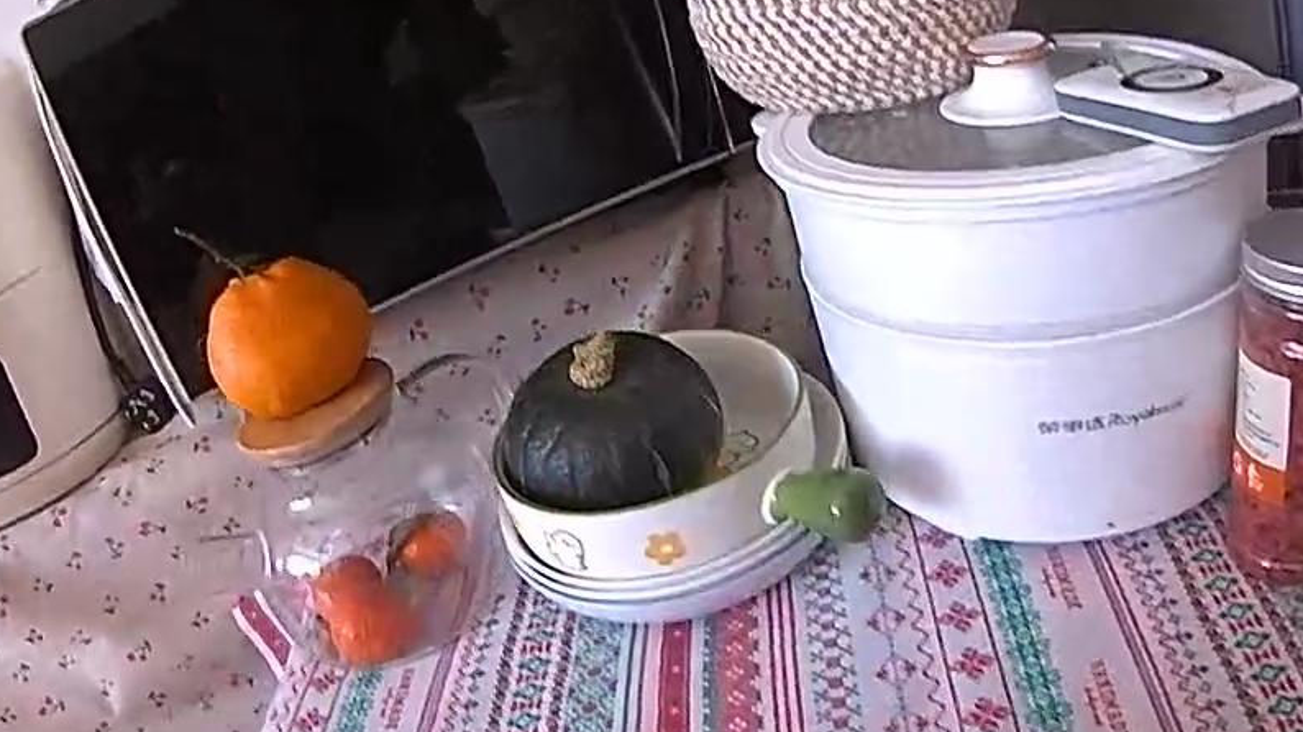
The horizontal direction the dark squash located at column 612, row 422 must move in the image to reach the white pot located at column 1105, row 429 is right.
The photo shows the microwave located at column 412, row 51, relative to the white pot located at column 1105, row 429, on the left.
